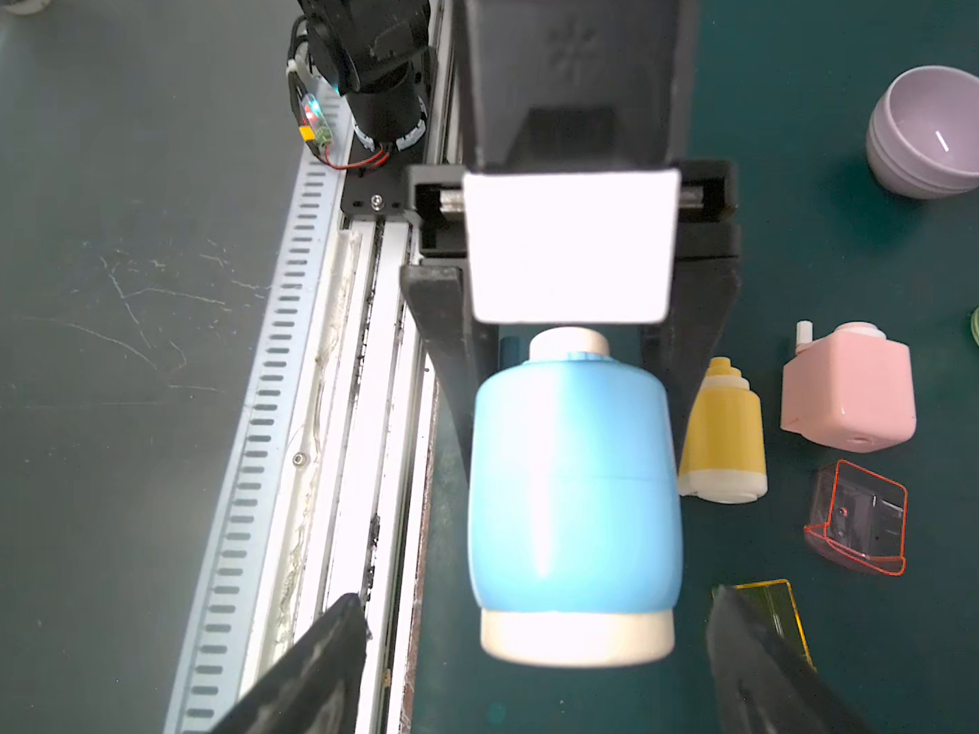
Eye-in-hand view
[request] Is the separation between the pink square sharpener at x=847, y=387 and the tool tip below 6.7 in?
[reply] No.
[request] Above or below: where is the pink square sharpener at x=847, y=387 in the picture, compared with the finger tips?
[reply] Above.
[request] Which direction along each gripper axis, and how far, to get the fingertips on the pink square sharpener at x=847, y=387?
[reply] 8.2 in to the right, 2.6 in down and 8.1 in forward.
